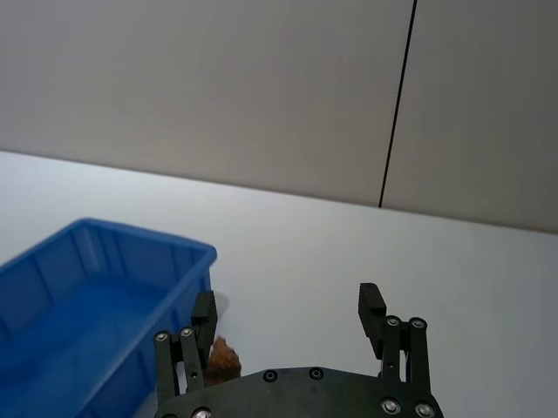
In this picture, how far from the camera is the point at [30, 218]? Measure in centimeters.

53.0 cm, roughly.

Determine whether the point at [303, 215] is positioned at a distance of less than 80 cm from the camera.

yes

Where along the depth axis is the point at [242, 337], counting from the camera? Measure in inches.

13.3 in.

